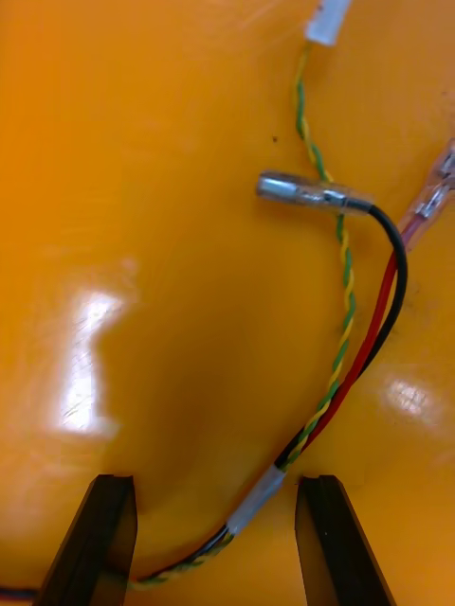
Seen from the camera, the spot at pixel column 178, row 561 lies further off than the spot at pixel column 282, row 276 by about 3 cm.
The distance from the camera to the spot at pixel column 337, row 497 is 9 cm.
In this image, the depth of the spot at pixel column 173, row 248 is roughly 8 cm.
The image puts the spot at pixel column 183, row 436 at a depth of 10 cm.
